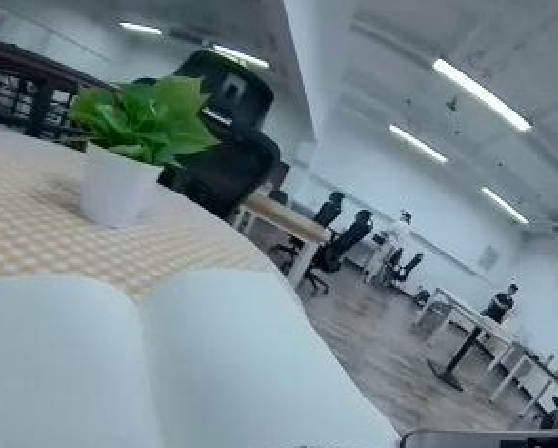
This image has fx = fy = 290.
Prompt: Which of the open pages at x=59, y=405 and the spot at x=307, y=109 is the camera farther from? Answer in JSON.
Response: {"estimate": "spot at x=307, y=109"}

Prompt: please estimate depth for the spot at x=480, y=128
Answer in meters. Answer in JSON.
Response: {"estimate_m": 4.11}

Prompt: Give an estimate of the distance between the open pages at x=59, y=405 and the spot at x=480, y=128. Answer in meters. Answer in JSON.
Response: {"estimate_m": 5.46}

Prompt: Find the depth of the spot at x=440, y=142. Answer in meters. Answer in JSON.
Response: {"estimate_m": 5.09}

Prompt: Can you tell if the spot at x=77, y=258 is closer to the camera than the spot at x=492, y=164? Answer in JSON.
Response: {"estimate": true}

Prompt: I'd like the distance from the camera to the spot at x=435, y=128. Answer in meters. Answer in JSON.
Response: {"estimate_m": 4.94}

